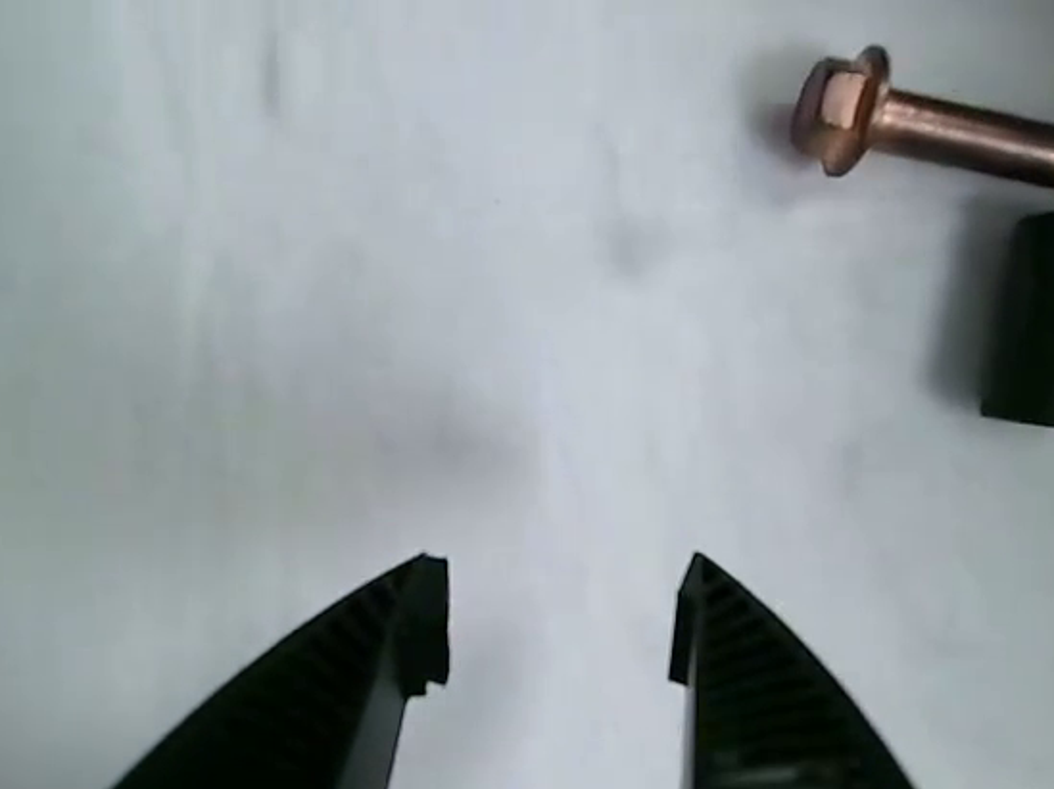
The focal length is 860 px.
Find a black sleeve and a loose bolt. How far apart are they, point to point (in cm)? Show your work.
Black sleeve: pixel (1045, 321), depth: about 14.3 cm
Loose bolt: pixel (955, 131), depth: about 14.6 cm
Offset across the image: about 3.5 cm
Depth offset = 14.6 - 14.3 = 0.3 cm
Straight-line distance = sqrt(offset across the image^2 + depth offset^2) = sqrt(3.5^2 + 0.3^2) = 3.5 cm
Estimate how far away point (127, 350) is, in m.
0.168
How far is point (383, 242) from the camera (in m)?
0.163
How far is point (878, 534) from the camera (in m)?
0.162
